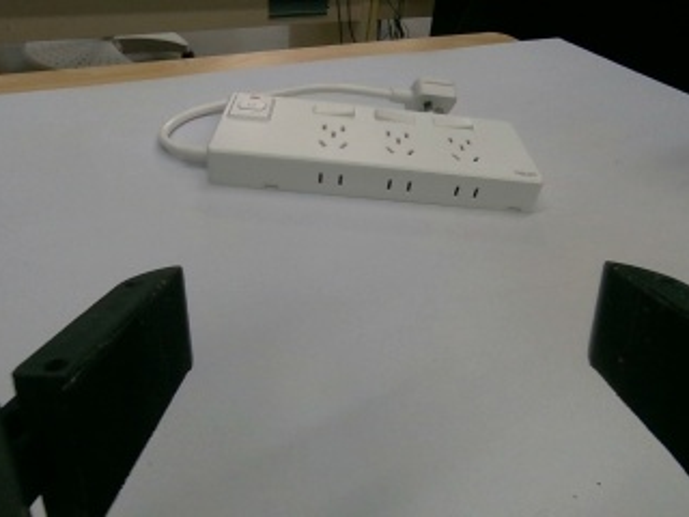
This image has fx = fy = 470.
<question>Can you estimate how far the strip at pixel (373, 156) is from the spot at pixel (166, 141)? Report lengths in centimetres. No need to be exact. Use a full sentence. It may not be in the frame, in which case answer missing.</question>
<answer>A straight line from the spot at pixel (166, 141) to the strip at pixel (373, 156) would be 14 centimetres long.</answer>
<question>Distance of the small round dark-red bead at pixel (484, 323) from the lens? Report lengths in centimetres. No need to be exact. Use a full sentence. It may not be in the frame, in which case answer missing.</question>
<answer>missing</answer>
